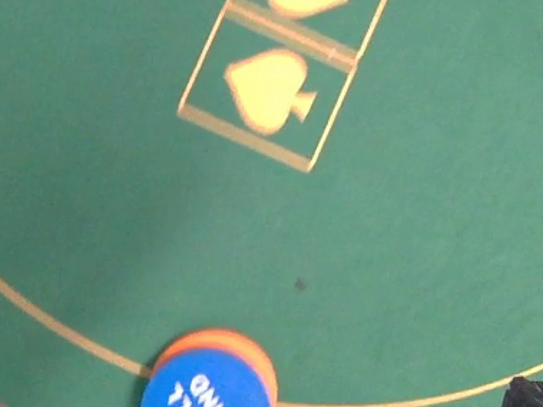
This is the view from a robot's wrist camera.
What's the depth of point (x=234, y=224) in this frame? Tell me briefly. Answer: 8.4 in, roughly.
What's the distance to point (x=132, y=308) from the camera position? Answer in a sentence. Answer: That's 8.2 in.
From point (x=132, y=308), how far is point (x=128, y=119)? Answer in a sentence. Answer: I'd say 2.8 in.
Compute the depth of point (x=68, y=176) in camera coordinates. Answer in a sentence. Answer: It's roughly 8.1 in from the lens.
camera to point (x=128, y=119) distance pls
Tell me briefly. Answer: Roughly 8.2 in.
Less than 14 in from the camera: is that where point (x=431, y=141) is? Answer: yes
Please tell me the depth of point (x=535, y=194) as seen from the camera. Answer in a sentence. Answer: I'd estimate 9.0 in.
